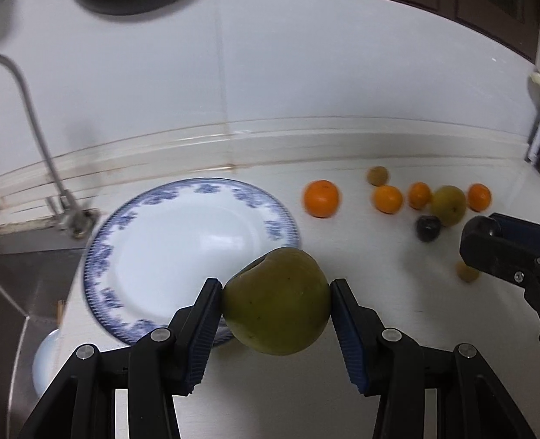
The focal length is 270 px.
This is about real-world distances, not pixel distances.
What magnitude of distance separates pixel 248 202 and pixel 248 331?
0.20m

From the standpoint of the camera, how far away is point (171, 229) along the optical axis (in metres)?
0.27

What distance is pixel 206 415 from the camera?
13.8 centimetres

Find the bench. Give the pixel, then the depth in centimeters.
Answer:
(278, 407), 14.4 centimeters

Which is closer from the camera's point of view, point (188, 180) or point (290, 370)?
point (290, 370)

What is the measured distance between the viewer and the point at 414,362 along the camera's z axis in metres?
0.06

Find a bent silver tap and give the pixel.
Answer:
(33, 115)

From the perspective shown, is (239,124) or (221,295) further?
(239,124)

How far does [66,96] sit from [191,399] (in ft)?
1.25

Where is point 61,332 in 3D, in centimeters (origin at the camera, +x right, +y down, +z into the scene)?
(-19.1, 10.3, 17.1)

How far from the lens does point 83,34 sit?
0.21 metres

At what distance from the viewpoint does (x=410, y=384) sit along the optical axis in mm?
54

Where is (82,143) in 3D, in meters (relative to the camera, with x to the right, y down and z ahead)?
(-0.275, -0.109, 0.308)

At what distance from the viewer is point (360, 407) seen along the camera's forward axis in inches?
5.48

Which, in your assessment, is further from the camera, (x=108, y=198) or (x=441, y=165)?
(x=441, y=165)

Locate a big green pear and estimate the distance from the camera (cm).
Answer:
(276, 307), 9.8 cm

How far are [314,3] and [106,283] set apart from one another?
0.38 meters

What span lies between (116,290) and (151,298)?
0.04 meters

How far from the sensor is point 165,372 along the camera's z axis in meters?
0.07

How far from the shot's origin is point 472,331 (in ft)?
0.55
